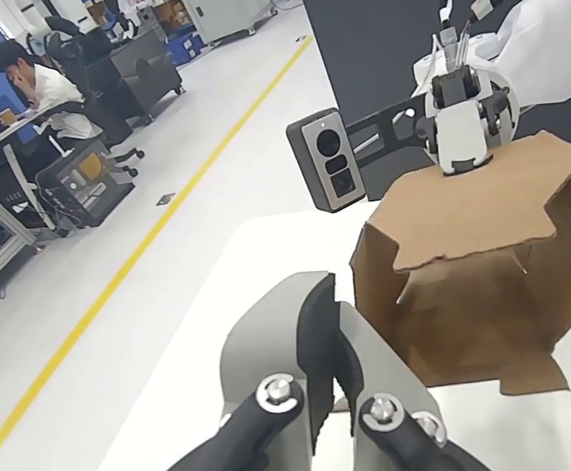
Comparing the spot at [9, 311] and the spot at [391, 384], the more distant object is the spot at [9, 311].
The depth at the spot at [37, 269] is 2.72 m.
Seen from the camera, the spot at [37, 88] lies at a depth of 2.87 m.
